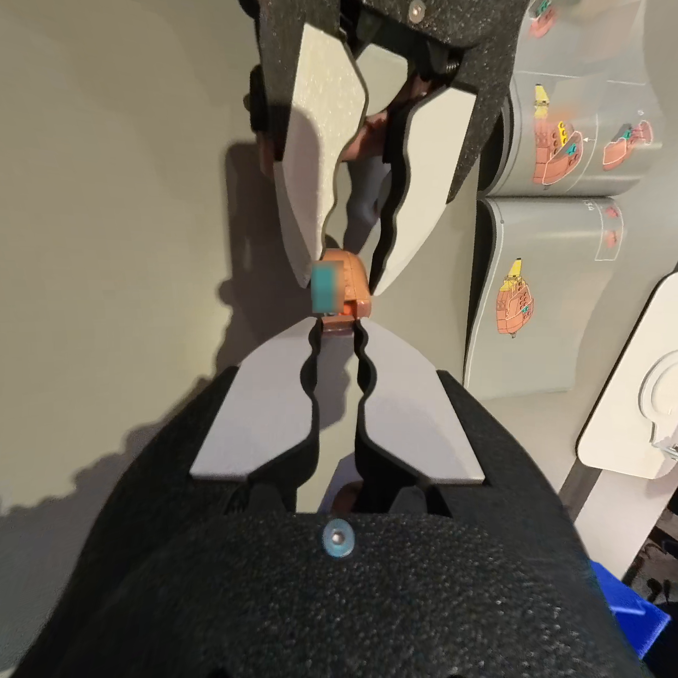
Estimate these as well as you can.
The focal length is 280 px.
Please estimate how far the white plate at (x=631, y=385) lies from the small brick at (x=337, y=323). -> about 14.5 inches
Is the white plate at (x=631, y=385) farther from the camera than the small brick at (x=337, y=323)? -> yes
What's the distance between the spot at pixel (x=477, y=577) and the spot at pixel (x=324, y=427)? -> about 8.4 inches
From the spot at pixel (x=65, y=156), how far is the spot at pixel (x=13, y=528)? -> about 10.8 inches
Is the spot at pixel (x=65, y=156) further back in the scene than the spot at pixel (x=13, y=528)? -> no
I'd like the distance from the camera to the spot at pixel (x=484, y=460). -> about 2.7 inches
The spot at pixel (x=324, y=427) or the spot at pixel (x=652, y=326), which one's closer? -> the spot at pixel (x=324, y=427)
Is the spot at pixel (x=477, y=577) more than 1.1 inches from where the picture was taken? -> yes
